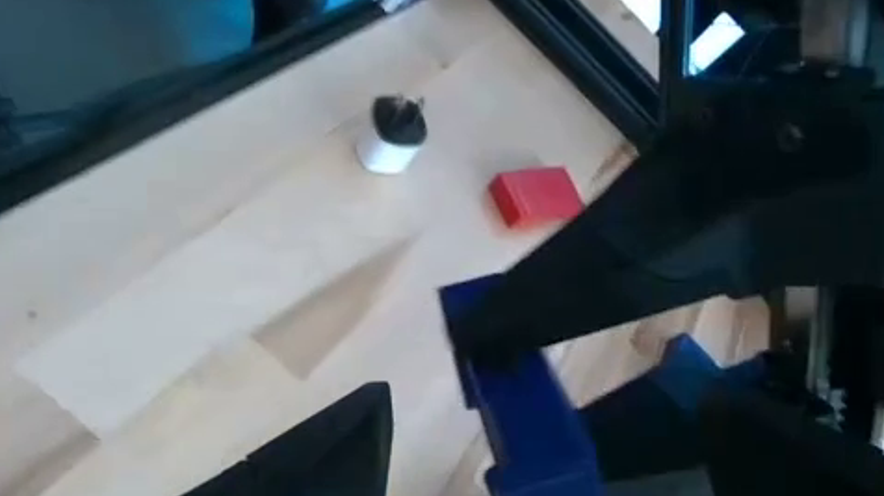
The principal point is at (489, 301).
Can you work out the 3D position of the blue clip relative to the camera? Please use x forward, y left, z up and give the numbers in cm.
(9.0, -0.7, -2.6)
